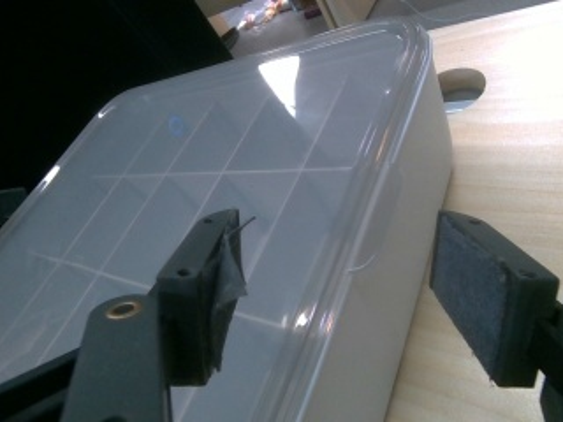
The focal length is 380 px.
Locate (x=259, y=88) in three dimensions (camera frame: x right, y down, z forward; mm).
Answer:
(-14, -82, 257)

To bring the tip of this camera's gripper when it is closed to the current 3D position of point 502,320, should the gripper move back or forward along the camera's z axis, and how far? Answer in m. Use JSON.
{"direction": "back", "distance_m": 0.040}

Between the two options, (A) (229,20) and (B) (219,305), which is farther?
(A) (229,20)

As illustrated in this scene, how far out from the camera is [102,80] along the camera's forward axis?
1.213 meters

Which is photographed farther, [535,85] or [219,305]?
[535,85]

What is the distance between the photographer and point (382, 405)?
161mm

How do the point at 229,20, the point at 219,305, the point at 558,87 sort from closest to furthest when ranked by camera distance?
the point at 219,305 → the point at 558,87 → the point at 229,20

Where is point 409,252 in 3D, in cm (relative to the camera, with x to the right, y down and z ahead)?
(5.6, 1.8, 16.5)

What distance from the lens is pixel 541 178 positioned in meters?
0.190

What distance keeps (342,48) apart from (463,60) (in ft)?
0.349

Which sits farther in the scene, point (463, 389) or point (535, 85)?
point (535, 85)

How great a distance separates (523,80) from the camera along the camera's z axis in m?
0.228

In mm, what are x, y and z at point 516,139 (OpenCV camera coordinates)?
(133, -40, 209)

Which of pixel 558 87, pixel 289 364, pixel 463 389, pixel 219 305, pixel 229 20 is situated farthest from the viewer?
pixel 229 20

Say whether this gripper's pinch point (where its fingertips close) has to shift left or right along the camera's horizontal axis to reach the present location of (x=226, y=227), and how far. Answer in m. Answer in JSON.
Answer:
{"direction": "left", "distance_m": 0.028}

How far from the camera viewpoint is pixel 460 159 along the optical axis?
22.2 centimetres

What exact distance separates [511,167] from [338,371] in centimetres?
15.2

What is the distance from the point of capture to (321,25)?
1.903 m

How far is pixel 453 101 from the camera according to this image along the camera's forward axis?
26.5cm

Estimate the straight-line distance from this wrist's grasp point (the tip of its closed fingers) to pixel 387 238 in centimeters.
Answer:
4.3

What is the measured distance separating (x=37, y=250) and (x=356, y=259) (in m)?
0.270

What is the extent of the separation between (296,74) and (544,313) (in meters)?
0.202

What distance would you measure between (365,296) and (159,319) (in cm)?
8.9

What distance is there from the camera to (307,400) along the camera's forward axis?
0.105 m

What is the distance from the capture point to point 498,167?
206 mm

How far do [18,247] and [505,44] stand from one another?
38.9cm

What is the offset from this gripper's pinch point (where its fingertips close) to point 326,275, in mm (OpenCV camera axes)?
(-1, 14, 9)
